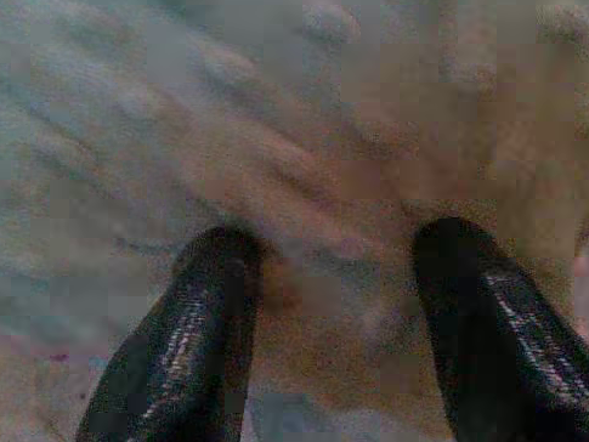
<question>Distance of the surface at (323, 140) from the lens? Use centimetres.</question>
<answer>9.2 cm from the camera.</answer>
<question>What's the distance from my viewpoint to the surface at (179, 103)? Use centimetres.</question>
<answer>Around 9.0 cm.</answer>
<question>For this image, determine the depth of the surface at (190, 71). Use centimetres.</question>
<answer>8.9 cm or so.</answer>
